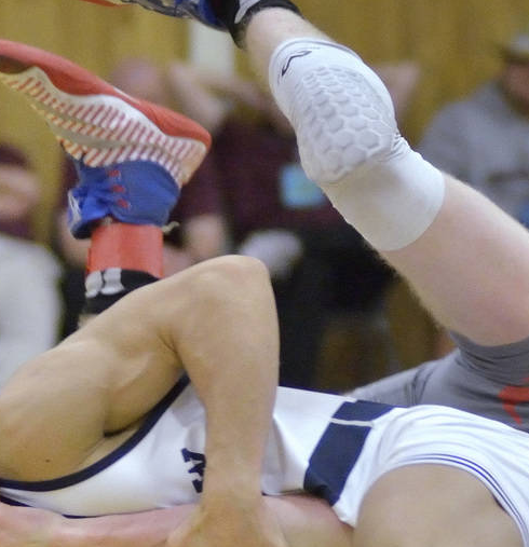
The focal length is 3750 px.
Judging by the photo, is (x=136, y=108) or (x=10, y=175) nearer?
(x=136, y=108)

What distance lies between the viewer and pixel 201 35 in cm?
1543

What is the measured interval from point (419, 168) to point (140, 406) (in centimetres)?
46

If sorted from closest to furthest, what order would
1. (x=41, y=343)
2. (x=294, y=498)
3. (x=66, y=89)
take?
(x=294, y=498)
(x=66, y=89)
(x=41, y=343)

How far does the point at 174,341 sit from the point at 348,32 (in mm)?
11650

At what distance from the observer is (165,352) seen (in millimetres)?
4533

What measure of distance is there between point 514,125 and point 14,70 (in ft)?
29.3

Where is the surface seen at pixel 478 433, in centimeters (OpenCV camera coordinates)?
(25, 19, 441)

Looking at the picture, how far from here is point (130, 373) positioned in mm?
4497

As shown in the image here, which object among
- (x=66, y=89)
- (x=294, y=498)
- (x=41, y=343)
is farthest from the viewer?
(x=41, y=343)

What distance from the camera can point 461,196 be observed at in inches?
188

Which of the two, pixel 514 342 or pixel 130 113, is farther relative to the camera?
pixel 130 113

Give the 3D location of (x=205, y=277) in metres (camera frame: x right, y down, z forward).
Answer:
(-0.07, 0.01, 4.53)

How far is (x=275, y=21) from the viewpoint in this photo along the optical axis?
5.09 m

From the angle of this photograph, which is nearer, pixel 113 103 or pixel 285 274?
pixel 113 103

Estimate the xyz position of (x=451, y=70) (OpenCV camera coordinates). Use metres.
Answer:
(0.80, -0.87, 16.11)

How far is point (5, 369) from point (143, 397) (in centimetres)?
884

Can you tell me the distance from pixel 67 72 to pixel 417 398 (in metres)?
0.93

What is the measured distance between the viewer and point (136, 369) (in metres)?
4.51

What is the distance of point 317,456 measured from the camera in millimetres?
4555

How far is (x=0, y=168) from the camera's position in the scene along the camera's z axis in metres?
14.0

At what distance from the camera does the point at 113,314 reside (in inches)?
180

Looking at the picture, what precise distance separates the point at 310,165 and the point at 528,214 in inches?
396
